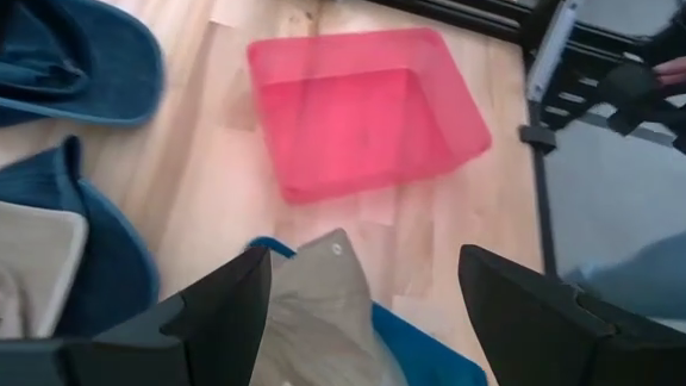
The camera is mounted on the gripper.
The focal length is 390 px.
Input: What's the distance from my viewpoint to the surface at x=124, y=35? Report lengths in centimeters. No need to be exact. Spell it out.
Output: Forty-five centimetres
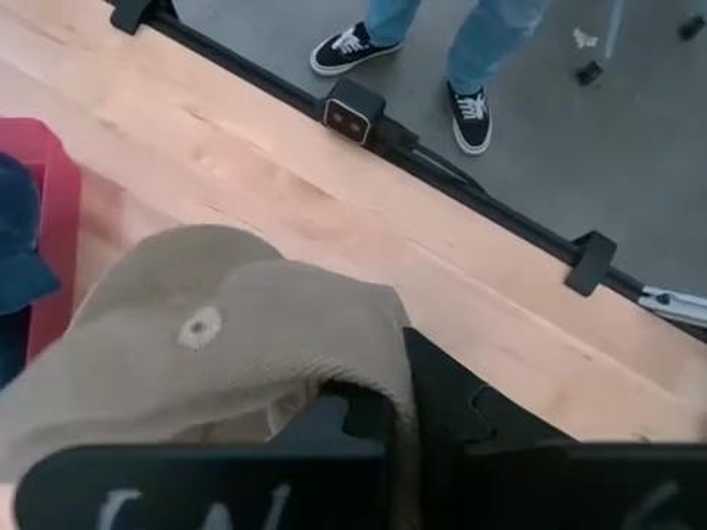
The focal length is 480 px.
Input: What's the distance from my viewpoint to the surface at x=563, y=215? Report lengths in centimeters. No need to be exact. Spell it out.
Output: One hundred forty centimetres
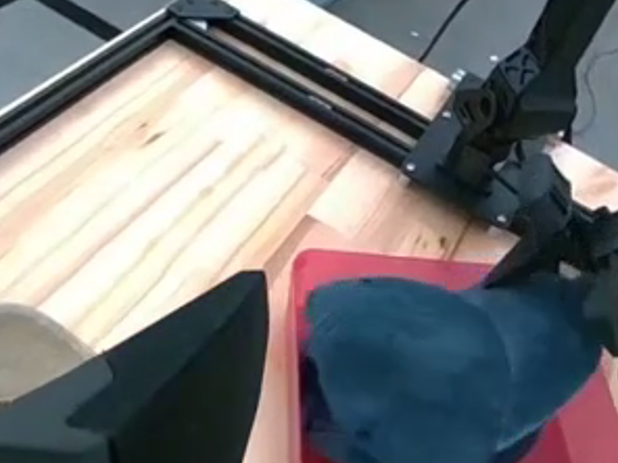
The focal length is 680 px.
Input: What's the distance from my viewpoint to the surface at x=230, y=459? Report lengths in centimeters. No need to be exact. Spell it out.
Output: Nine centimetres
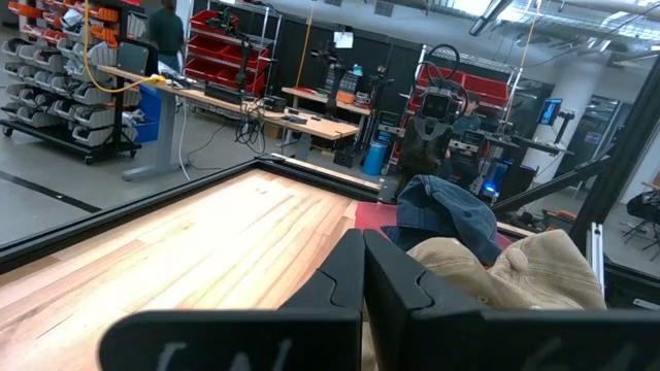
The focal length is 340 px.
Input: What's the distance from my viewpoint to the surface at x=482, y=60? Report lengths in centimeters. No need to be exact. Spell it out.
Output: Four hundred sixty centimetres
